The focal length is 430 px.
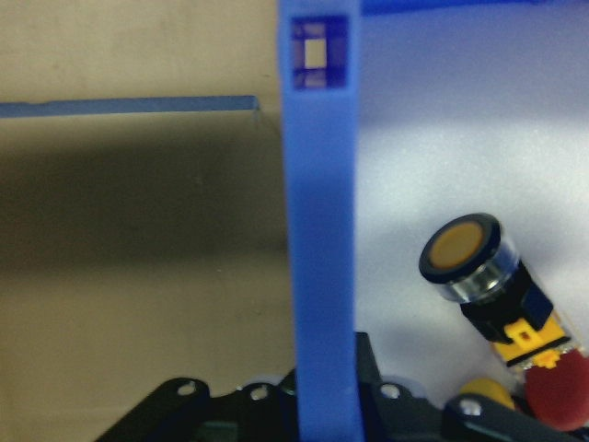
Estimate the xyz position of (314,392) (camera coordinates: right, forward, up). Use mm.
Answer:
(3, 90, -36)

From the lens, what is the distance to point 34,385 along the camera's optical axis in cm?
30.9

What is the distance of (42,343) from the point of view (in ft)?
1.00

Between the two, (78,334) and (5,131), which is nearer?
(5,131)

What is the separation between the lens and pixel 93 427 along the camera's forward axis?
318 millimetres

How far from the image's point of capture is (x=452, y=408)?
4.07 inches

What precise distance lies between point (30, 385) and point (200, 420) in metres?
0.27

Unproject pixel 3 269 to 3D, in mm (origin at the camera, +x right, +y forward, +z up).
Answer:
(-203, 292, -33)

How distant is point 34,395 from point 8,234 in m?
0.12

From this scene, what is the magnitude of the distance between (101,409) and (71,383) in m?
0.03

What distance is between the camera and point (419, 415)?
4.04 inches

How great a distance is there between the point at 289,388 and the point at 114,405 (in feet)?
0.84

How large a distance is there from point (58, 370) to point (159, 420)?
25.9 cm

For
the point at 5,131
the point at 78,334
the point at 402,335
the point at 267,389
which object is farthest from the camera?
the point at 78,334

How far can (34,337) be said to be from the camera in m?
0.30

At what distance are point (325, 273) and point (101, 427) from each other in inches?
12.49

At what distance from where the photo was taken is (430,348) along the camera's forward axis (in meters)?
0.22

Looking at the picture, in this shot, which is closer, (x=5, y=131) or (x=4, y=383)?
(x=5, y=131)

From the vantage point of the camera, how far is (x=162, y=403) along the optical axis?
10.6cm

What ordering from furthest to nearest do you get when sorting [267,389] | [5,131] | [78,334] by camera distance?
[78,334] > [5,131] > [267,389]

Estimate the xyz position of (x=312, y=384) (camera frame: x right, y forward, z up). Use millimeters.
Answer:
(3, 89, -34)

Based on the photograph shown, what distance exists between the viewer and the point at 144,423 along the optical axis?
0.10 metres

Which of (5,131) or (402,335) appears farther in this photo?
(5,131)
